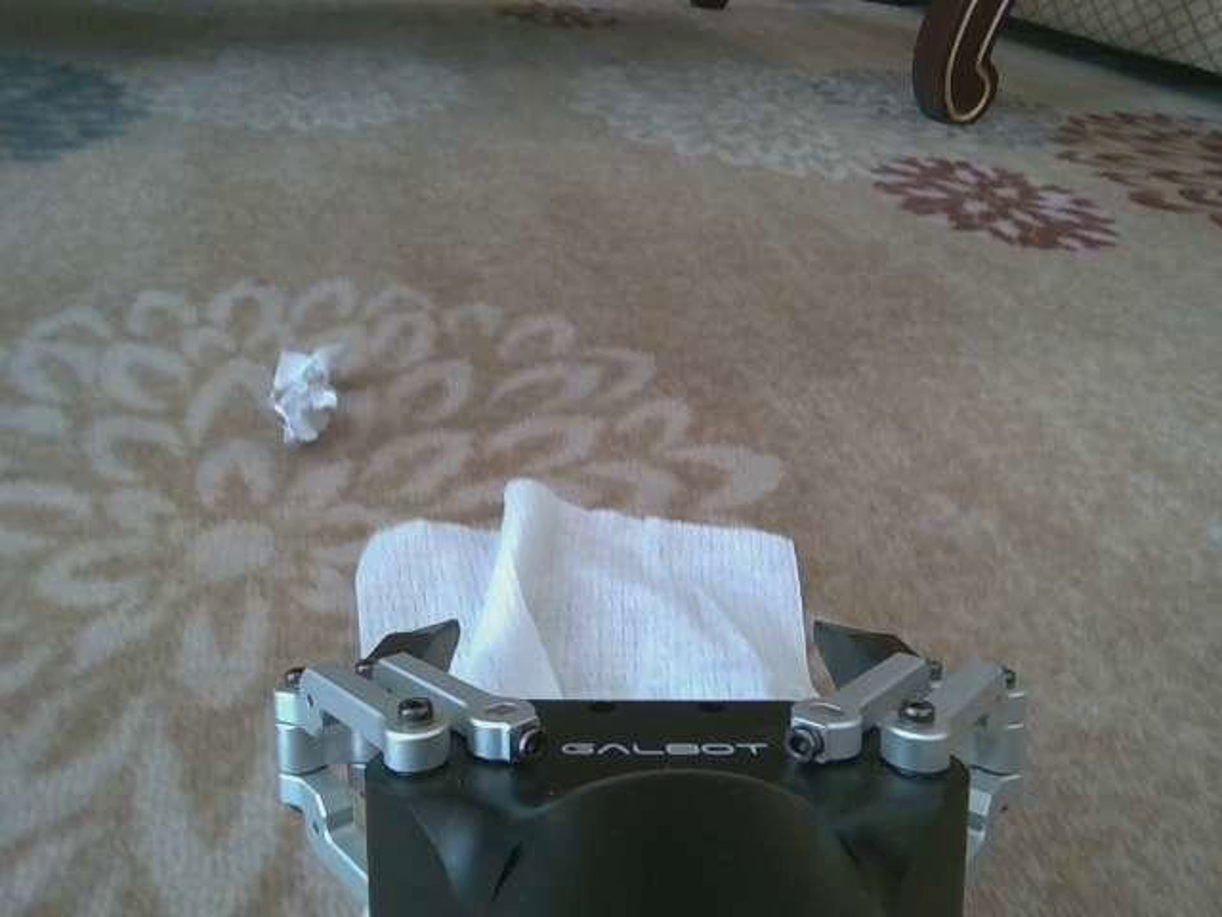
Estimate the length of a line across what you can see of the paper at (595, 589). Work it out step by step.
Real size ≈ 16.1 cm
Edges: (356, 589), (800, 589)
Size in pixels = 800 − 356 = 444 px
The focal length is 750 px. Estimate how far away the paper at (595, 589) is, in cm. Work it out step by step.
Distance from the camera = focal length × real size / size in pixels = 750 × 16.1 / 444 = 27.2 cm
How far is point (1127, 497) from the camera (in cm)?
34.8
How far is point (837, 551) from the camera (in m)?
0.30
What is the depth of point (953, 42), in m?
0.81
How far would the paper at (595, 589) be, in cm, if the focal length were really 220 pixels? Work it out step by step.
Distance from the camera = focal length × real size / size in pixels = 220 × 16.1 / 444 = 8.0 cm
